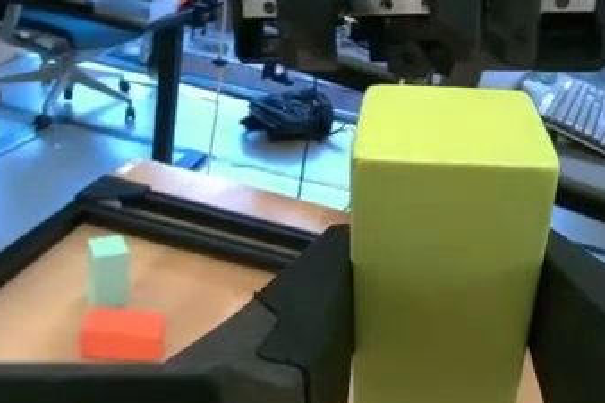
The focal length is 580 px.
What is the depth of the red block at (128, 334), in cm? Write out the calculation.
True size ≈ 6.5 cm
Endpoints: (81, 332), (163, 337)
Apparent size = sqrt((163 - 81)^2 + (337 - 332)^2) = 82 px
Depth = focal length * true size / apparent size = 580 * 6.5 / 82 = 46.0 cm
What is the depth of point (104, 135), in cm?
273.4
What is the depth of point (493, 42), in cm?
25.3
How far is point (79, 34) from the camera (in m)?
2.707
